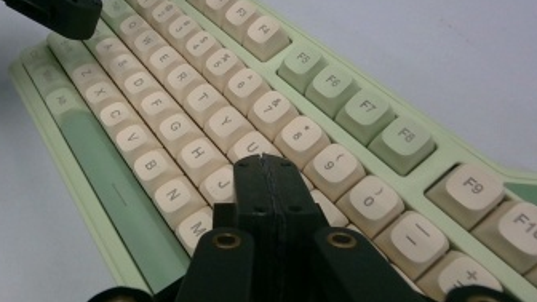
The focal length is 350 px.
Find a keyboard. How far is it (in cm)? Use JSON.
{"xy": [200, 85], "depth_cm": 17.1}
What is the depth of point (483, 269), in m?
0.107
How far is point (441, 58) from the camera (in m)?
0.195
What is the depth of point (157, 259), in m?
0.133
